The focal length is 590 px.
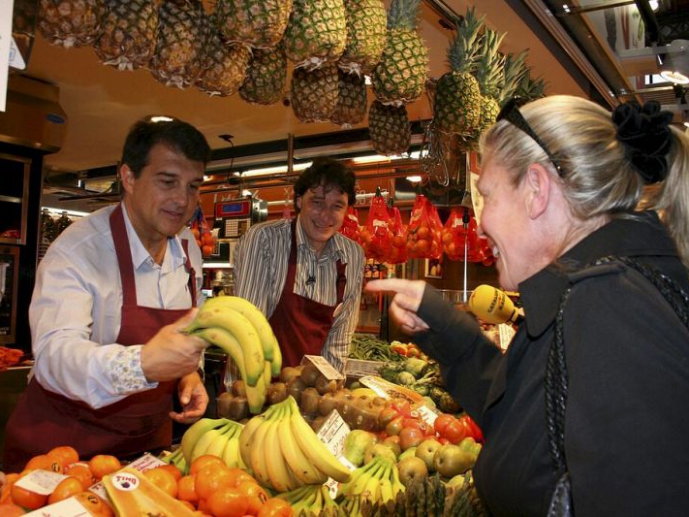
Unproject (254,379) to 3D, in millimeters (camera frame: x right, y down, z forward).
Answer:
(-271, 364, 1761)

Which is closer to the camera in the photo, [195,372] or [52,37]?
[52,37]

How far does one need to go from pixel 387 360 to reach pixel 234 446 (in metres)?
3.49

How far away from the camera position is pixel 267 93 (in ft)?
8.49

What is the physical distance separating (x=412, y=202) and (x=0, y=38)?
7.97 metres

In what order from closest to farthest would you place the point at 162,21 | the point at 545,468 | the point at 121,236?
the point at 545,468 → the point at 162,21 → the point at 121,236

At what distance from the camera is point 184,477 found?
1774 millimetres

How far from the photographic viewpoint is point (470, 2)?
3.85m

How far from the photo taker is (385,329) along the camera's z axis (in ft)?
34.3

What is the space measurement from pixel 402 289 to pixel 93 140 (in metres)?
7.91

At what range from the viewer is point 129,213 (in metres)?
2.67

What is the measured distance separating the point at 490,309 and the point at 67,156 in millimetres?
8379

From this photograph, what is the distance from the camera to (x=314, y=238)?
4080 mm

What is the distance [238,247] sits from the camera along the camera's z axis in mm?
4129

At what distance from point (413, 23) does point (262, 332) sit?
1926mm

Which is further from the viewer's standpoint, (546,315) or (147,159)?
(147,159)

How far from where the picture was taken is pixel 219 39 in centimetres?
226

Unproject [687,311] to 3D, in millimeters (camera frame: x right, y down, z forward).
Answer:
(665, 103, 1145)

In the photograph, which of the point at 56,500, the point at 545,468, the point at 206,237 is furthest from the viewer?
the point at 206,237

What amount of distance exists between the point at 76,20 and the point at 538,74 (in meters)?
4.43

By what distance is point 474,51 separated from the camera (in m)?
3.47

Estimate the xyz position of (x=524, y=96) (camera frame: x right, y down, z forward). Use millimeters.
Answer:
(1251, -1124, 4092)

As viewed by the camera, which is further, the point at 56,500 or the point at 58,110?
the point at 58,110
